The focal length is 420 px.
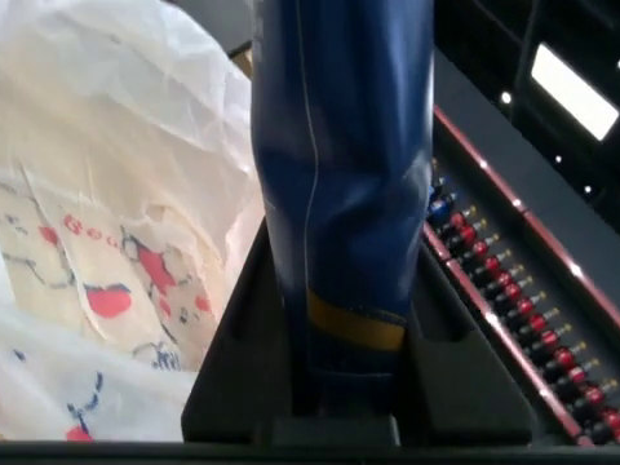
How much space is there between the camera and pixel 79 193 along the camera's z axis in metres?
0.32

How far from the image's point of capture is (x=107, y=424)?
0.16m

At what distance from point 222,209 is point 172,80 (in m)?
0.13

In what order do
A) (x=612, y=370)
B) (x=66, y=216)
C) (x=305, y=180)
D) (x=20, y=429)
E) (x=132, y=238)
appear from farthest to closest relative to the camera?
1. (x=612, y=370)
2. (x=132, y=238)
3. (x=66, y=216)
4. (x=20, y=429)
5. (x=305, y=180)

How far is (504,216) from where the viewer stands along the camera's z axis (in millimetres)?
2184

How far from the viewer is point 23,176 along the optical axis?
27.7 centimetres

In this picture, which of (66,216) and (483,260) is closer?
(66,216)

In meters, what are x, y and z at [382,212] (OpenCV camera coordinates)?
(0.011, -0.003, 0.062)

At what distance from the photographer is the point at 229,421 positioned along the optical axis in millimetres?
66

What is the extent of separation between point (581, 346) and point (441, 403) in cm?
218.0

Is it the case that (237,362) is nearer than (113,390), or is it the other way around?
(237,362)

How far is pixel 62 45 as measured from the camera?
0.28 metres

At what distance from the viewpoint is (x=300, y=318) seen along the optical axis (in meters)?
0.07

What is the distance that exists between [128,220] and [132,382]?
0.738ft

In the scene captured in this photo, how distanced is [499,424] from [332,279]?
33 millimetres

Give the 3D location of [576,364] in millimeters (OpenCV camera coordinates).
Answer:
(1134, 565, 1812)

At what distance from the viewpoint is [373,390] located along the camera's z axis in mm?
81

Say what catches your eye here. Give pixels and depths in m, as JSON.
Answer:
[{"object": "blue tube", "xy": [344, 168], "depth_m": 0.059}, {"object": "white printed shopping bag", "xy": [60, 246], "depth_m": 0.266}]
